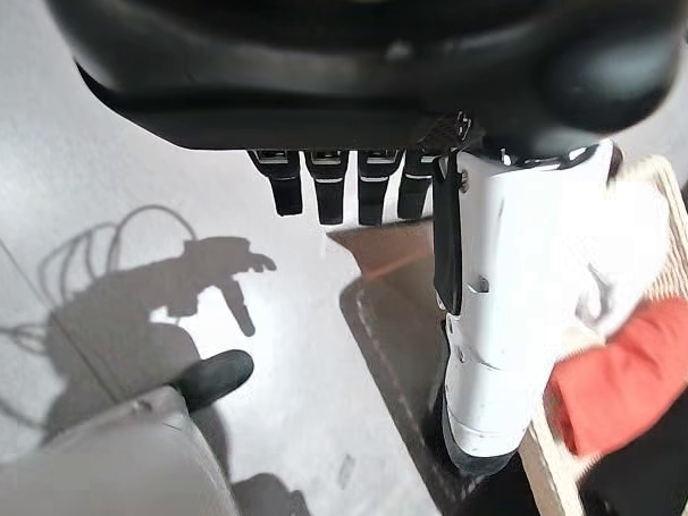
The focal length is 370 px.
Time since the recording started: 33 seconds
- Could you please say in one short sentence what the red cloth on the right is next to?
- The red cloth is next to a white cloth.
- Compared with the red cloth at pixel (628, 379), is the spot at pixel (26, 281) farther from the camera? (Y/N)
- Y
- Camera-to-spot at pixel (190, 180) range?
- It's 57.9 centimeters away.
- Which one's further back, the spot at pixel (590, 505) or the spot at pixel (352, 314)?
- I think the spot at pixel (352, 314).
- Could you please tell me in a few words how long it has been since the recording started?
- 33 seconds
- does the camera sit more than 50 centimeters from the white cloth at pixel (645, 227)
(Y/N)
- N
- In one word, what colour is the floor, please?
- Grey
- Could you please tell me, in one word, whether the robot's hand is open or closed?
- Open
